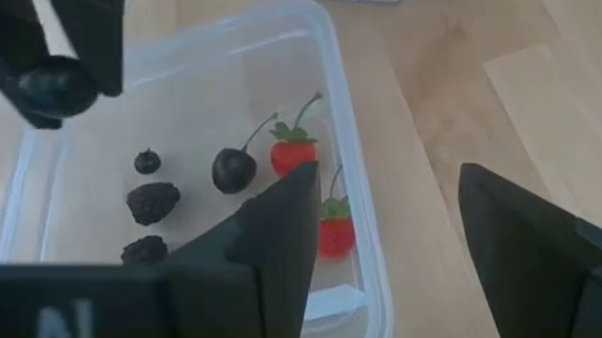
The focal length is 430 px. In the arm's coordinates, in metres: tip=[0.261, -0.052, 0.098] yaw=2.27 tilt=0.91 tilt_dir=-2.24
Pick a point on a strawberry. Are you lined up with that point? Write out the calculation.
Strawberry: pixel (294, 149)
Where the gripper would land, going straight down: (430, 274)
Offset right in the image: about -0.064 m
Offset up in the image: about 0.063 m
Image right, in the arm's axes = (cos(yaw), sin(yaw)) = (cos(2.27), sin(2.27)) = (-0.644, 0.765)
Image up, in the arm's axes = (-sin(yaw), cos(yaw)) = (-0.765, -0.644)
Move = offset right * image right + offset up * image up = -0.064 * (-0.644, 0.765) + 0.063 * (-0.765, -0.644) = (-0.007, -0.090) m
Target = tip + move = (0.261, -0.052) + (-0.007, -0.090) = (0.254, -0.142) m
Distance to move = sqrt((-0.007)^2 + (-0.090)^2) = 0.090 m
Lined up (within 0.02 m)? 0.090 >= 0.02, so no
